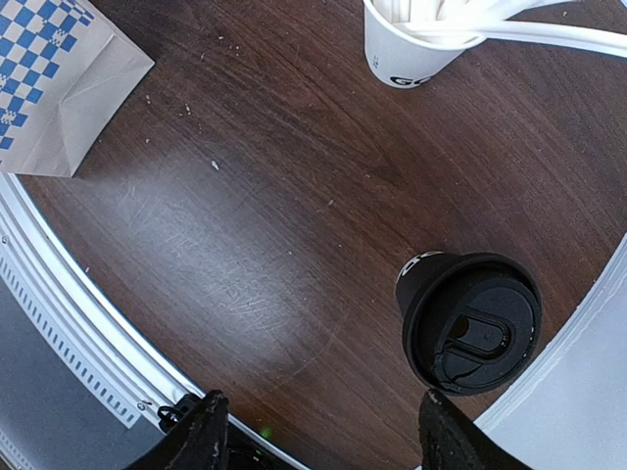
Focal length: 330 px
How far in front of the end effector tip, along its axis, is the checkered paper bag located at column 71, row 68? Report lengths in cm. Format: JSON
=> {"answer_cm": 15.3}
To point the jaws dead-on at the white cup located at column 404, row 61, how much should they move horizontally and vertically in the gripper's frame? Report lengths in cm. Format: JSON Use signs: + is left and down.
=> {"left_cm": -5.5, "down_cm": -11.3}
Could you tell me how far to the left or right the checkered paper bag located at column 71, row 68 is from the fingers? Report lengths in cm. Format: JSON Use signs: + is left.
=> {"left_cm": 18.9}
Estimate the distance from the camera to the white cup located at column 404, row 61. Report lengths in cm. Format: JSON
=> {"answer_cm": 19.6}
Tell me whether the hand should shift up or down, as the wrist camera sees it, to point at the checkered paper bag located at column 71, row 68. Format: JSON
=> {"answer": "up"}
